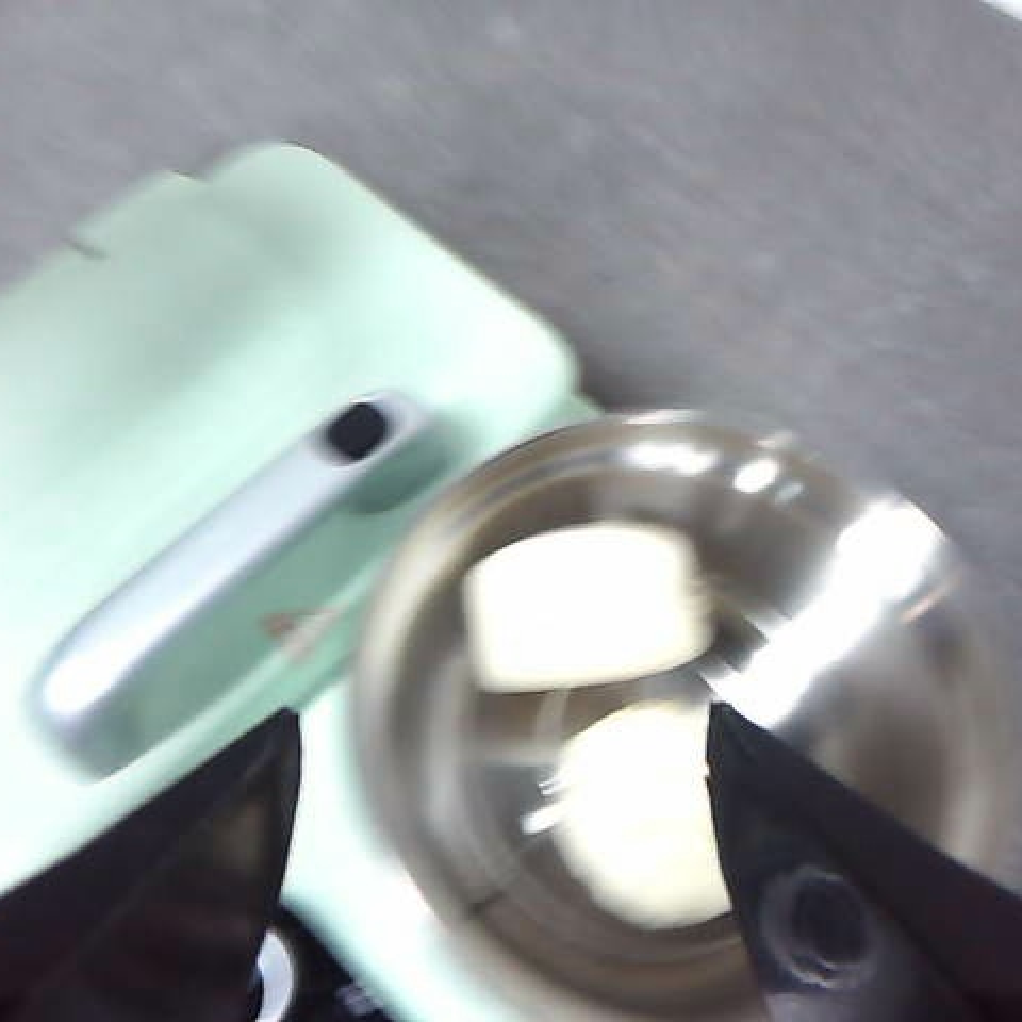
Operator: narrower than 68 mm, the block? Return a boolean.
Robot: True
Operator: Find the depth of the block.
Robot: 247 mm
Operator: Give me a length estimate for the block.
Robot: 68 mm
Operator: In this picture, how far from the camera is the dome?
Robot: 230 mm
